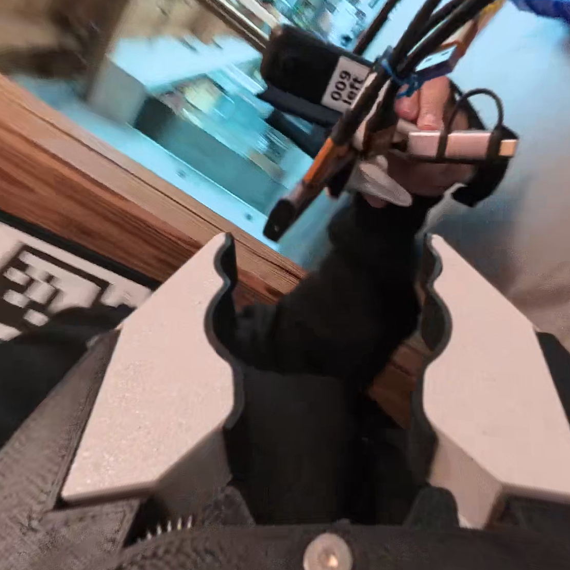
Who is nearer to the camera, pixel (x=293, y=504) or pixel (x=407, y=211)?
Pixel (x=293, y=504).
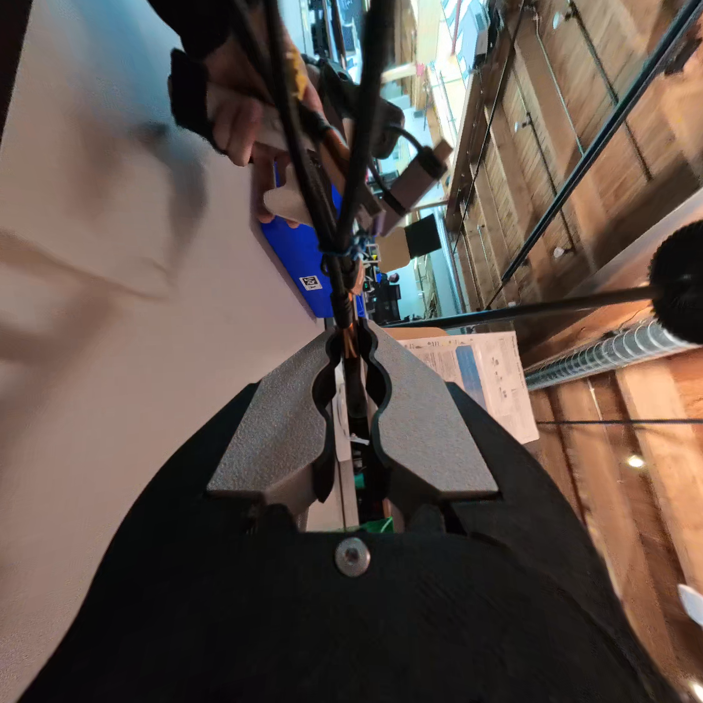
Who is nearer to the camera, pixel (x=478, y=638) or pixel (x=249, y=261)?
Pixel (x=478, y=638).
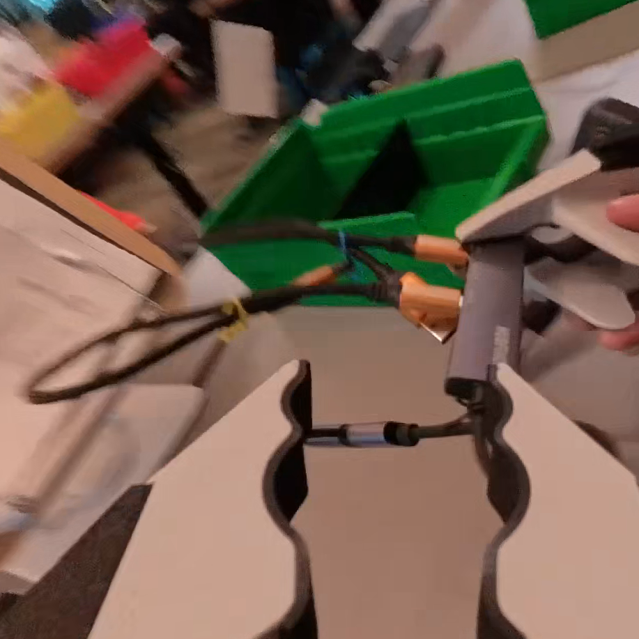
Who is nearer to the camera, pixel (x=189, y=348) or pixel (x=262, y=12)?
Pixel (x=189, y=348).
